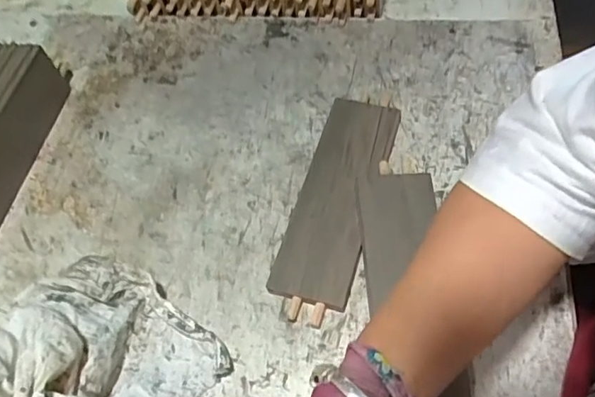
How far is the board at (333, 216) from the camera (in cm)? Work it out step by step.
Edges: (386, 94), (317, 327)
True size ≈ 21.7 cm
Apparent size = √((386 − 317)² + (327 − 94)²) = 243 px
Focal length ≈ 550 px
Depth = focal length × true size / apparent size = 550 × 21.7 / 243 = 49.1 cm
